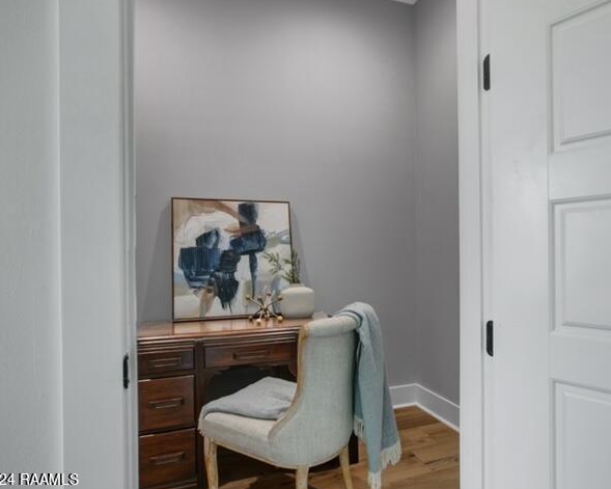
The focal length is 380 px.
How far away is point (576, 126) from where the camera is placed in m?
0.87

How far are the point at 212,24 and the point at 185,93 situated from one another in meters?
0.51

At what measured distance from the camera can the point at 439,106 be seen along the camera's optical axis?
2.78 m

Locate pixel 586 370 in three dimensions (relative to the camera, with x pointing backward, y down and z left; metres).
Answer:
(-0.85, 0.27, -0.61)

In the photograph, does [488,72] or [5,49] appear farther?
[488,72]

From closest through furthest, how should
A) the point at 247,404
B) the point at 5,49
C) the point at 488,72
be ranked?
the point at 5,49 → the point at 488,72 → the point at 247,404

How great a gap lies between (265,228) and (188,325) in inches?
30.8

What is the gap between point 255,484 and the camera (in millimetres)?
2055

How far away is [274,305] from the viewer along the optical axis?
2541mm

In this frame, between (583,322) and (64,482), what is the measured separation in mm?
1120

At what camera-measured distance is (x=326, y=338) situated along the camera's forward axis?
1528 millimetres

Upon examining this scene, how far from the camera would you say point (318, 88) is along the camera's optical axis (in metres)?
2.80

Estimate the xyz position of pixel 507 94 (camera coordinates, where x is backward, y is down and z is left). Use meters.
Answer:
(-0.99, -0.38, -0.52)

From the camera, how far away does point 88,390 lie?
2.44 feet

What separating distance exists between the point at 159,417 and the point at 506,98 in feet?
6.51

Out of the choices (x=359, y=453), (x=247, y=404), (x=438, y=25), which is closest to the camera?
(x=247, y=404)

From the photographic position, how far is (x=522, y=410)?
3.17 ft

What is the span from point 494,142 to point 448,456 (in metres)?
1.98

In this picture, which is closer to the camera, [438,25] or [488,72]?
[488,72]

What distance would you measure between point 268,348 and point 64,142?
162cm

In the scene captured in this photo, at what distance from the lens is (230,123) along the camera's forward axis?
2570 mm

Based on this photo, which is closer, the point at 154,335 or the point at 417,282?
the point at 154,335

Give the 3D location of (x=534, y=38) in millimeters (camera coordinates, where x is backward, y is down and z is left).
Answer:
(-928, -494, -551)
